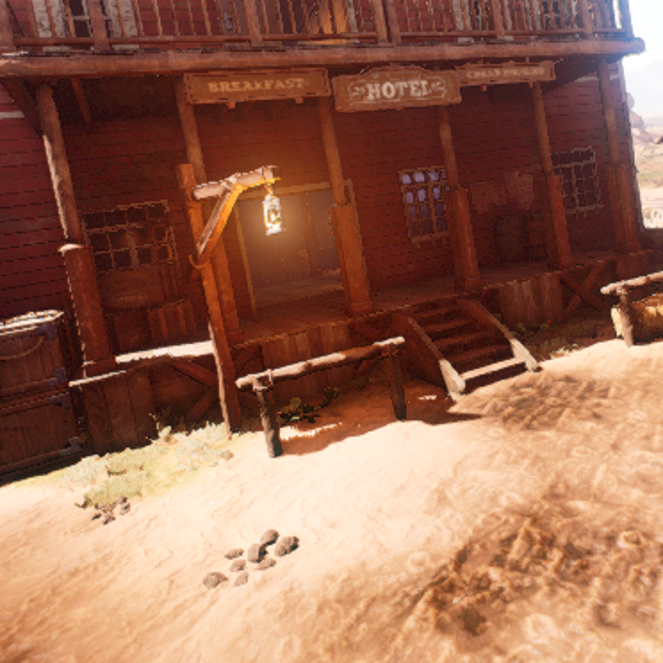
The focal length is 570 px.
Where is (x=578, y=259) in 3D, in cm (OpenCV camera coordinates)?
(486, -143, 1065)

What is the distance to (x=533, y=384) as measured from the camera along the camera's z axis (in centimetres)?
708

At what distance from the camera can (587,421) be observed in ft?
18.4

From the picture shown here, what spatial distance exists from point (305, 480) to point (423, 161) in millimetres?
8264

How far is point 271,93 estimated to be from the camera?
24.7 ft

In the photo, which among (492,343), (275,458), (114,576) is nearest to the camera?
(114,576)

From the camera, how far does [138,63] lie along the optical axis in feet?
22.8

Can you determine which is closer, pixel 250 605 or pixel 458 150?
pixel 250 605

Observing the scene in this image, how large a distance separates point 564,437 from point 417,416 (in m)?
1.83

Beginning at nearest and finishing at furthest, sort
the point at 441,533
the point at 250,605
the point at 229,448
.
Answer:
the point at 250,605 < the point at 441,533 < the point at 229,448

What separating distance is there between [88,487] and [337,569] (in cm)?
365

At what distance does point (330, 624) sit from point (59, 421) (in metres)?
5.45

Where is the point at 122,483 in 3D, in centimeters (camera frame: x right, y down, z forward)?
(-207, 149, 625)

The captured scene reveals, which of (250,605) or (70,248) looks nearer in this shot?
(250,605)

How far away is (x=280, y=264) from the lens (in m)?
20.3

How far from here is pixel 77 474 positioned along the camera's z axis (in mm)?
7018

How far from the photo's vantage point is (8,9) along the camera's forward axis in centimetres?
668

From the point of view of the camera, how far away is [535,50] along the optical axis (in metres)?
8.63

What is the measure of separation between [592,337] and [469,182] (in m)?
5.03

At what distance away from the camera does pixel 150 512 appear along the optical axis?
5.73 m

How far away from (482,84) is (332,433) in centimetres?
583

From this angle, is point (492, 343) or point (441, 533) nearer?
point (441, 533)

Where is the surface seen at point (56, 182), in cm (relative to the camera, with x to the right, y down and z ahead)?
(-340, -190, 737)
